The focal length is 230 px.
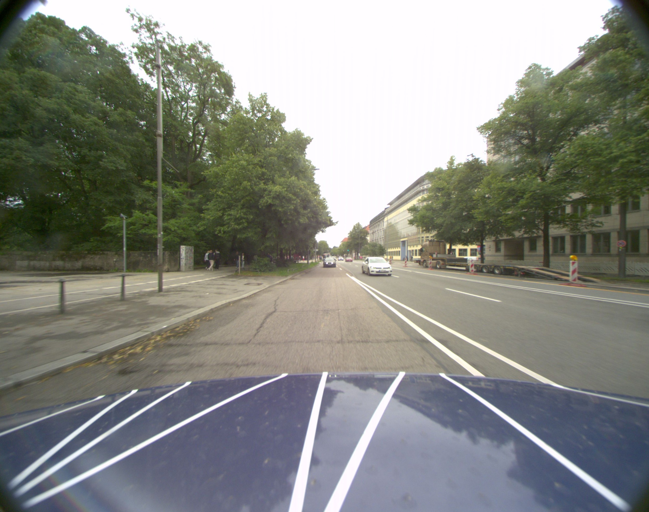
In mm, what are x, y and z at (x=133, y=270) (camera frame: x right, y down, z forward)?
(-13683, 825, 16208)

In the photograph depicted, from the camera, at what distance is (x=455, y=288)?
10623 millimetres

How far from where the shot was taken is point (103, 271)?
53.7ft

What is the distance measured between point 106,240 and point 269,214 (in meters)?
13.1

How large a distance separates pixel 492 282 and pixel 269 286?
12.3 metres

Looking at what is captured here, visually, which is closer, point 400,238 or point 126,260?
point 126,260

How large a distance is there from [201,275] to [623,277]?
1907 cm

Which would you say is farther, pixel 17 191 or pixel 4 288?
pixel 17 191

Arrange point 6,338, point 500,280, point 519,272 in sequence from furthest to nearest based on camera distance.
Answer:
point 519,272
point 500,280
point 6,338

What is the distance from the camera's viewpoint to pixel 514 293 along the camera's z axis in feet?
30.1

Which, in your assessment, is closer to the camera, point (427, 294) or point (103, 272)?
point (427, 294)

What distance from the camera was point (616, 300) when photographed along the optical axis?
510 centimetres

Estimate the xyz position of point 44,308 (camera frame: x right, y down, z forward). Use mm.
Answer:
(-7982, 1410, 6475)

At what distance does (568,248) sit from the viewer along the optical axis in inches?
970

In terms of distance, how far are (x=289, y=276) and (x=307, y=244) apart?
12628 mm

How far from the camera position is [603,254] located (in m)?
21.5

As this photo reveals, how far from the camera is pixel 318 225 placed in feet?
63.3

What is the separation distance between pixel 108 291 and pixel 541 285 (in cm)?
2003

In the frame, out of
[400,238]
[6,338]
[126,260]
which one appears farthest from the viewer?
[400,238]

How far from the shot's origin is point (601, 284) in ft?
17.7

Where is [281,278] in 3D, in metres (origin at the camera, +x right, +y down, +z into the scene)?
(-3.11, 1.42, 15.89)

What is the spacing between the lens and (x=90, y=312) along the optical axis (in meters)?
6.17

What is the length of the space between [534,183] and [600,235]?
518 inches
